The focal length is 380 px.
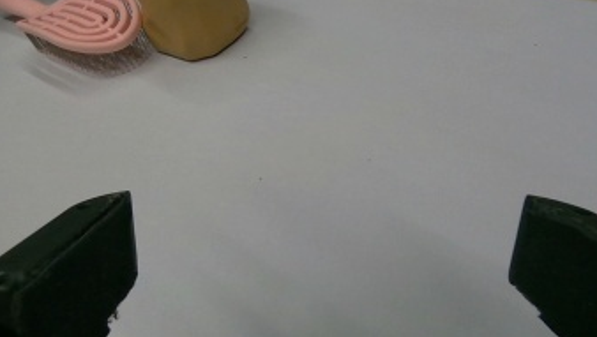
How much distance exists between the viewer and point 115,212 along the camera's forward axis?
0.253 feet

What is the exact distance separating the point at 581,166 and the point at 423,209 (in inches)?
3.32

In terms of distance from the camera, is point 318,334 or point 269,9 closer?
point 318,334

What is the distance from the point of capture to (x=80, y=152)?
238mm

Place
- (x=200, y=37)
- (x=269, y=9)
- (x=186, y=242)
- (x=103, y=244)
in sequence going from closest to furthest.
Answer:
1. (x=103, y=244)
2. (x=186, y=242)
3. (x=200, y=37)
4. (x=269, y=9)

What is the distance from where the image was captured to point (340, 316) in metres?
0.156

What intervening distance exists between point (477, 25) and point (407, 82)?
92 mm

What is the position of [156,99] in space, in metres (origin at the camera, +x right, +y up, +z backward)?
(-0.101, 0.049, -0.269)

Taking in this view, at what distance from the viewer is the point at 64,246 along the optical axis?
0.206 ft

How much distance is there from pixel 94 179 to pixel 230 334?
0.130m

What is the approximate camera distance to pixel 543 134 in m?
0.214

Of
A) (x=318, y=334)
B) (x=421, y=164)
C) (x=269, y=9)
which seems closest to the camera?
(x=318, y=334)

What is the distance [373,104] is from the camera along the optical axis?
24.4 cm

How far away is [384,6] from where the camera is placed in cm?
33.0

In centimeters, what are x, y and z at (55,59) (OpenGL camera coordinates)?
(-20.9, 9.4, -32.1)

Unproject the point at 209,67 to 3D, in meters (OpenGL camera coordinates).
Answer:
(-0.068, 0.076, -0.290)

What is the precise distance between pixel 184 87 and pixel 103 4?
0.109 metres

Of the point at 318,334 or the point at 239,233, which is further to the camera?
the point at 239,233

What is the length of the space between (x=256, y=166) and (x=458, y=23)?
7.93 inches

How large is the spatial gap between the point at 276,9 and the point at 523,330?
302 millimetres

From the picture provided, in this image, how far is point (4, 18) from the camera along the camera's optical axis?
387mm

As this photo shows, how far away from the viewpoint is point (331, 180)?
0.205 meters

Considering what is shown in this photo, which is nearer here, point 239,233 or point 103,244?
point 103,244
